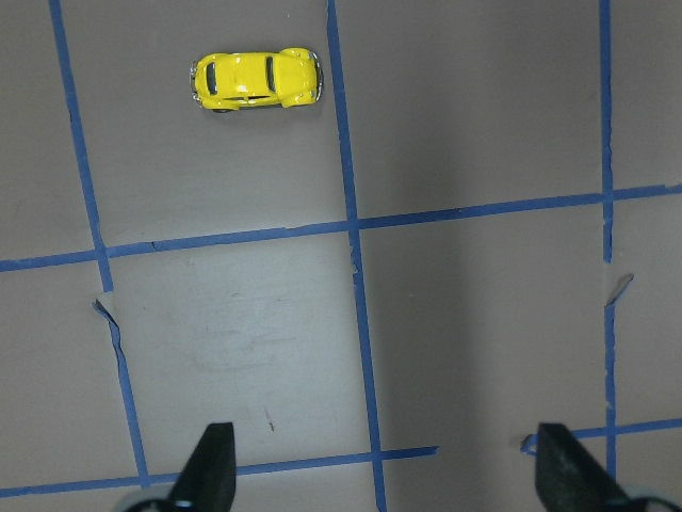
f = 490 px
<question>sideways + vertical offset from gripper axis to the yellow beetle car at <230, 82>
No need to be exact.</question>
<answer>left by 0.11 metres; up by 0.17 metres</answer>
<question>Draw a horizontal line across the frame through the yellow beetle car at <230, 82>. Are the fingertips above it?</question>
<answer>no</answer>
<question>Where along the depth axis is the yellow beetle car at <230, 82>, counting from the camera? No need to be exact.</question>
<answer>0.42 metres</answer>
